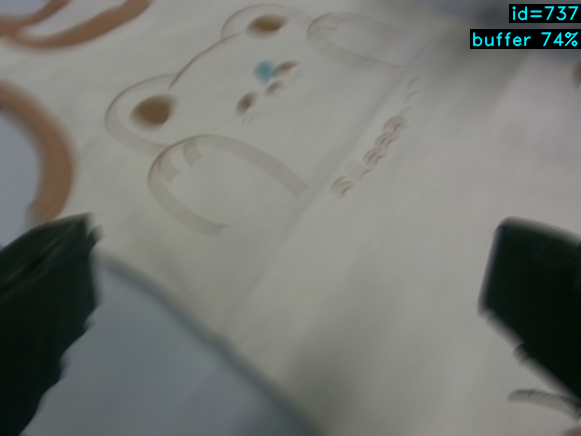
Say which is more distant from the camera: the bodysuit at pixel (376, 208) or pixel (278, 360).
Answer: the bodysuit at pixel (376, 208)
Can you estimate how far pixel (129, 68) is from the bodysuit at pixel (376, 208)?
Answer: about 16.5 centimeters
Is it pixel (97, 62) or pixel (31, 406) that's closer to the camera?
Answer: pixel (31, 406)
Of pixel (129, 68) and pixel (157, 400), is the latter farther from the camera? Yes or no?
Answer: no
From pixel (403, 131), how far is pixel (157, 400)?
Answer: about 17.8 centimeters
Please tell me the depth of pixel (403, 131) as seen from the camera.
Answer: about 22.1 centimeters
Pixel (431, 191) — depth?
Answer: about 19.8 centimeters
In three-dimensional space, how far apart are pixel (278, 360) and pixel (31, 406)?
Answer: about 9.2 centimeters
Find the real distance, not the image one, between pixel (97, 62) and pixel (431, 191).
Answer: about 20.4 centimeters
